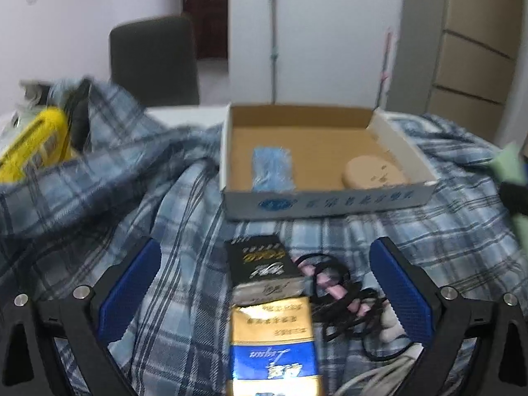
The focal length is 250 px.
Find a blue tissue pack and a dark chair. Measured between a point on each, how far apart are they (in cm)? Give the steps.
Blue tissue pack: pixel (272, 167), depth ≈ 26.1 cm
Dark chair: pixel (154, 60), depth ≈ 86.5 cm
Gap across the image ≈ 60.2 cm
Depth gap = 86.5 - 26.1 = 60.4 cm
Distance = √(gap across the image² + depth gap²) = √(60.2² + 60.4²) = 85.3 cm
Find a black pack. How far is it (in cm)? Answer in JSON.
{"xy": [259, 260], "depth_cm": 16.8}
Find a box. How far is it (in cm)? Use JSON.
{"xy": [323, 205], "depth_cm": 23.5}
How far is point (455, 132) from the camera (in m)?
0.423
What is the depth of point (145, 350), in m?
0.126
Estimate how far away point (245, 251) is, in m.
0.180
